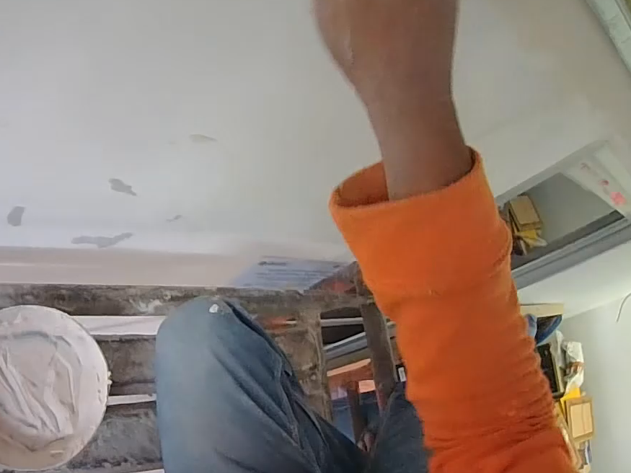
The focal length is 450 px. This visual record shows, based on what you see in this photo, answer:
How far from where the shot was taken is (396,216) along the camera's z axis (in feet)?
0.691

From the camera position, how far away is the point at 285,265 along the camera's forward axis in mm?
885

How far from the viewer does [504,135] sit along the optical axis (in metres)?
0.654

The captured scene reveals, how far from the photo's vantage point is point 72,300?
485mm

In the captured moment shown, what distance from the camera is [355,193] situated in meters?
0.259

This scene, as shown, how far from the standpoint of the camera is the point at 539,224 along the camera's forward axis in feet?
12.279

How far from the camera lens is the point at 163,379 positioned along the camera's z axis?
0.431 metres

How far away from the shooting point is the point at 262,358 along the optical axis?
448mm

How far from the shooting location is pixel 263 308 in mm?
670
